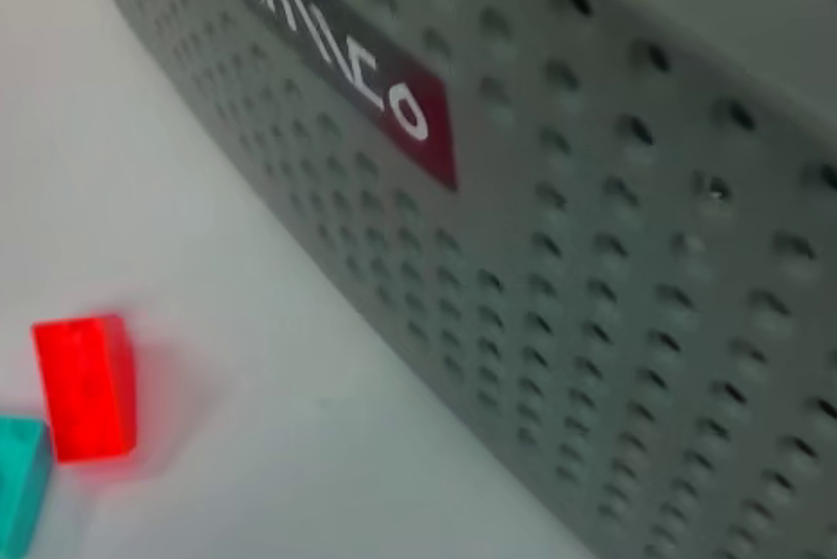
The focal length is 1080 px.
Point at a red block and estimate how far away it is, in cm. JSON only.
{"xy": [83, 351], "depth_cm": 23.6}
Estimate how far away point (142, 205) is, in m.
0.28
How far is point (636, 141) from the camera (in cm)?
10.7
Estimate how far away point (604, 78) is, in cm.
10.4
